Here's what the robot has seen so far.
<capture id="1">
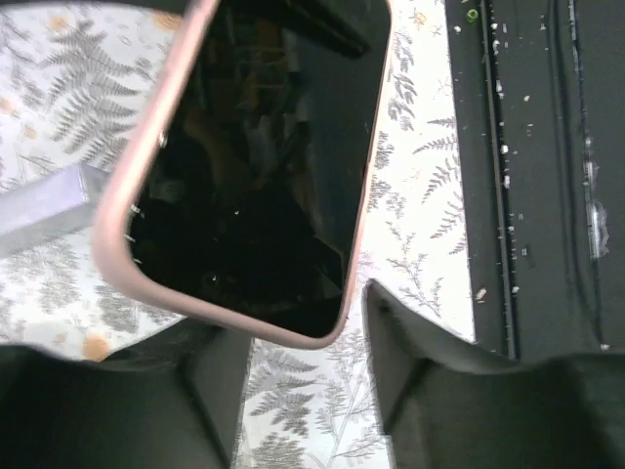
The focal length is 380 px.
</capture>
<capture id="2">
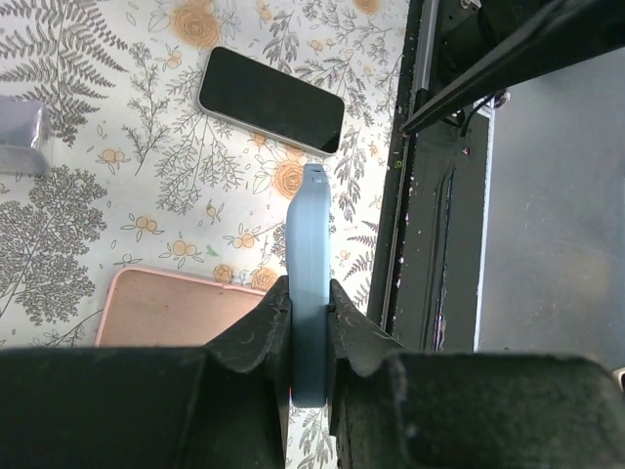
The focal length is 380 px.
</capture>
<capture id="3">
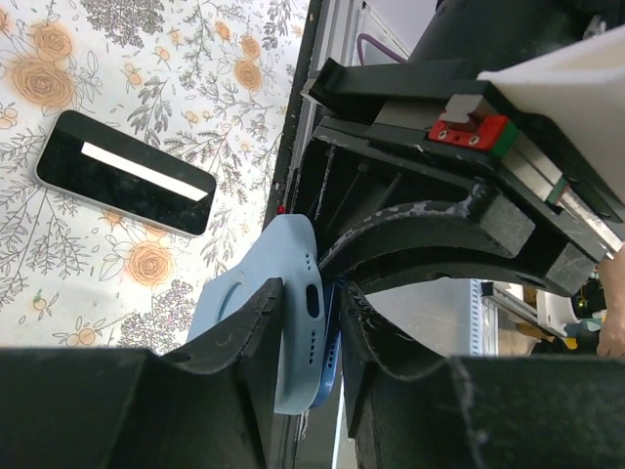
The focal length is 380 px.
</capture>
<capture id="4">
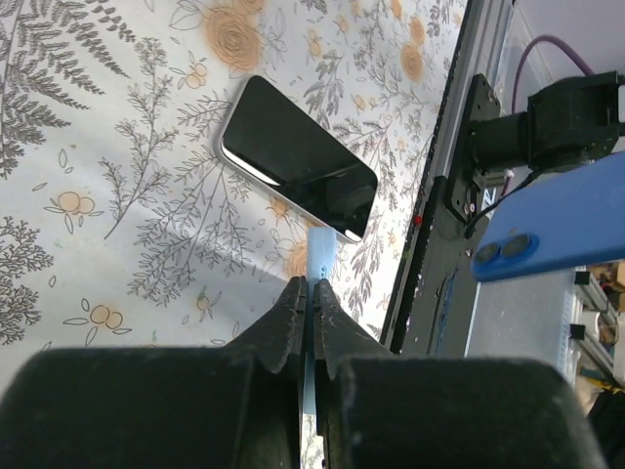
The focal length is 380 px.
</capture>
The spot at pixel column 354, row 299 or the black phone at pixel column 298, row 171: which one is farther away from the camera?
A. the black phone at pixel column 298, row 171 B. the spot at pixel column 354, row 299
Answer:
B.
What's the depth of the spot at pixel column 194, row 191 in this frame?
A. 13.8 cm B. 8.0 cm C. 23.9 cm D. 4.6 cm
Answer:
C.
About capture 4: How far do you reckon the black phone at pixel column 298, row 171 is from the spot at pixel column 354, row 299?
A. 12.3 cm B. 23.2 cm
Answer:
A.
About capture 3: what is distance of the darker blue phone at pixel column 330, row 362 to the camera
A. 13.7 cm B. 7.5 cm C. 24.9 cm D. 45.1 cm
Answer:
A.
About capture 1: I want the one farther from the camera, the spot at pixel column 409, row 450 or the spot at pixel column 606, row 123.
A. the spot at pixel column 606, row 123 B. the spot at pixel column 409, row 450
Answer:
A.
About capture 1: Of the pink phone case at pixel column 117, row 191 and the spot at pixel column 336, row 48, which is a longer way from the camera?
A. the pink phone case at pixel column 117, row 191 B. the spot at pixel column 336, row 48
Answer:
B.
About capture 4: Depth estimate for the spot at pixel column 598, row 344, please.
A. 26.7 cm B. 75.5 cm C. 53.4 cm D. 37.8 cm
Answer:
B.
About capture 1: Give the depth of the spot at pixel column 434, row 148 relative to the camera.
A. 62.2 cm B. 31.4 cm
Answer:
B.
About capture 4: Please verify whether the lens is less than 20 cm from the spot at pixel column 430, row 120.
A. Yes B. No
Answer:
B.
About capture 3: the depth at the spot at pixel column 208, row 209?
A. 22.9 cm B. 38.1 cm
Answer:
B.
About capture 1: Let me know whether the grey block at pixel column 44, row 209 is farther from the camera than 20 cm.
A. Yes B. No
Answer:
A.
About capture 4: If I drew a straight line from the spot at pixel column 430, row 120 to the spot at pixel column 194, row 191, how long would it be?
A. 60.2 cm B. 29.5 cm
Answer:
B.
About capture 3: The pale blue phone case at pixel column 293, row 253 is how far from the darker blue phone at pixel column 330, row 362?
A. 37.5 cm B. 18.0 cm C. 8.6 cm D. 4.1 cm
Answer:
D.
